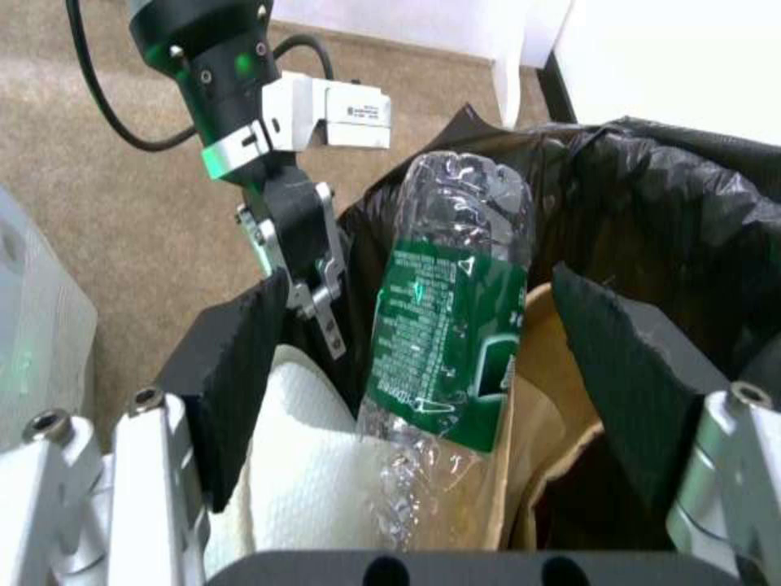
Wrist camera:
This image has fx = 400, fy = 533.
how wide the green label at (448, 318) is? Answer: About 56 mm.
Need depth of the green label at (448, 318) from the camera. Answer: About 149 mm.
